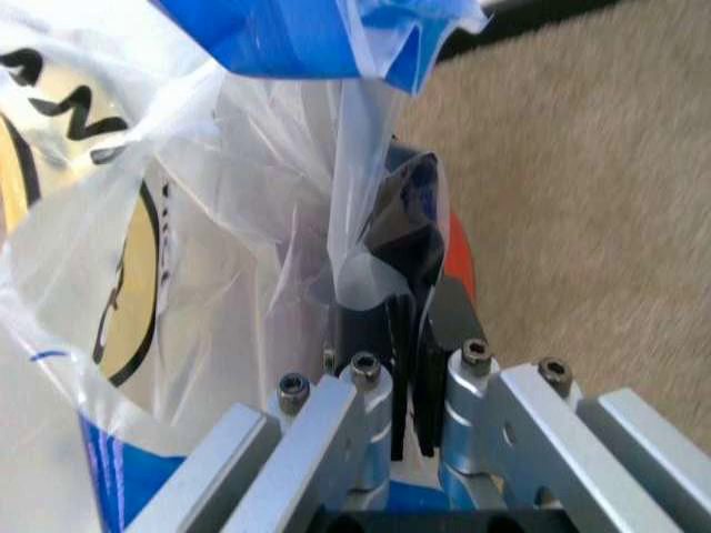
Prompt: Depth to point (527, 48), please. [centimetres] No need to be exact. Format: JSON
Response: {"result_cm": 44}

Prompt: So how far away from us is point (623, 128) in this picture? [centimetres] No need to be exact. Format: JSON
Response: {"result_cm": 38}

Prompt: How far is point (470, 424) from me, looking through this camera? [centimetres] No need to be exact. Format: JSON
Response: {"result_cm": 9}

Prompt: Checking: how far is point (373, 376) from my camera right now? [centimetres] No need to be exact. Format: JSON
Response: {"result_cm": 9}

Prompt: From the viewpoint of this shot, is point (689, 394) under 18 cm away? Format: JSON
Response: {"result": false}

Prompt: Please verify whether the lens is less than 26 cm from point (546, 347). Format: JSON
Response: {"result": false}

